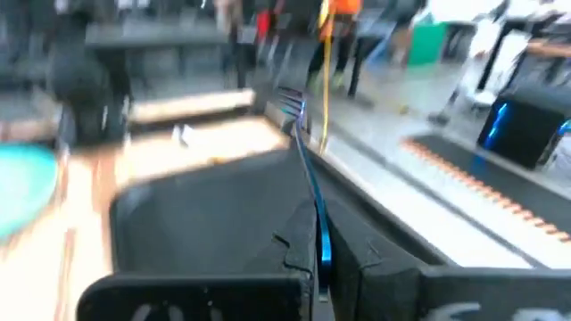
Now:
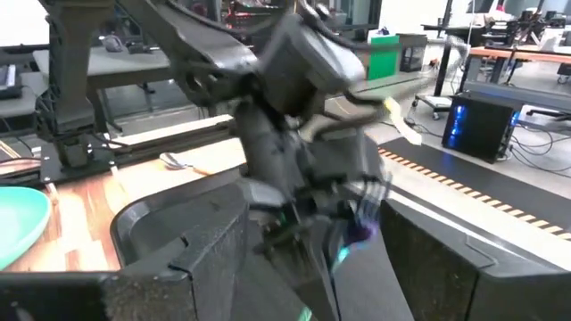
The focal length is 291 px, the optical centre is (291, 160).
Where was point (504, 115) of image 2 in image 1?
[552, 121]
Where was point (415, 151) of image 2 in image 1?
[447, 148]
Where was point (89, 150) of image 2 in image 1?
[105, 120]
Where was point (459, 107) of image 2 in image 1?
[502, 107]
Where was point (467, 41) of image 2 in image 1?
[524, 34]
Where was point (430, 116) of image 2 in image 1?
[468, 113]
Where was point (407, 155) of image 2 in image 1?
[438, 150]
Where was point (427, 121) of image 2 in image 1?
[465, 118]
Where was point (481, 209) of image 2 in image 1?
[509, 220]
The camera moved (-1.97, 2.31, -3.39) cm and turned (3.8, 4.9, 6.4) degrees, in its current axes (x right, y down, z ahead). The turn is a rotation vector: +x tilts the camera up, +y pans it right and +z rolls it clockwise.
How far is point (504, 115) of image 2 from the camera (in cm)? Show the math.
In image 1: (552, 121)
Lens distortion: small
Corrected for the turn = (552, 121) rotated by (-3.8, -4.9, -6.4) degrees = (504, 117)
Parallax in y = 117 - 115 = 2 px, too small to triangulate
Estimated depth ≈ 233.4 cm
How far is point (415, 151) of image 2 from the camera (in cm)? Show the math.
In image 1: (447, 148)
Lens distortion: small
Corrected for the turn = (447, 148) rotated by (-3.8, -4.9, -6.4) degrees = (415, 152)
Parallax in y = 152 - 151 = 1 px, too small to triangulate
Estimated depth ≈ 267.6 cm
